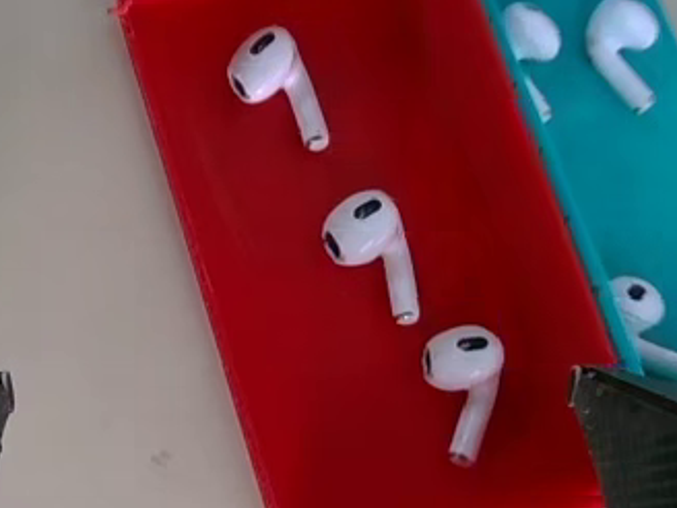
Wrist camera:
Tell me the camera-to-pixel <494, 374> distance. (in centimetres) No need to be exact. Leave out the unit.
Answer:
23
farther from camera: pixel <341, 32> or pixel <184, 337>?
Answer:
pixel <341, 32>
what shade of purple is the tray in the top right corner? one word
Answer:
Teal
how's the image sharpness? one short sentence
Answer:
The image is a bit soft and low-res, but the main objects are still clear.
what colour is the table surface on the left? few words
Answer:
Light greyish beige
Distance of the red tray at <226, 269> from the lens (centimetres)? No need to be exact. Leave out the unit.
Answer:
23
